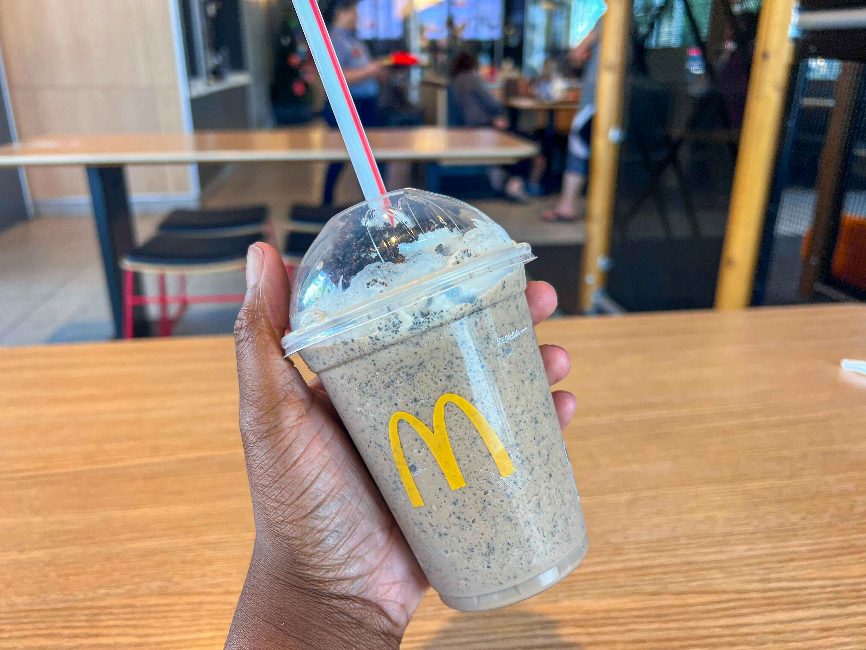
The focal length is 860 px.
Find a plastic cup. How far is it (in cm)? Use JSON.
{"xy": [442, 391], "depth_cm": 32.0}
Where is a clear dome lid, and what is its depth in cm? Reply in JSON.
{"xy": [391, 262], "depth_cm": 32.9}
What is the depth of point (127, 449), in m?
0.41
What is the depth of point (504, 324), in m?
0.33
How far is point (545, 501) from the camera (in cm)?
33.4
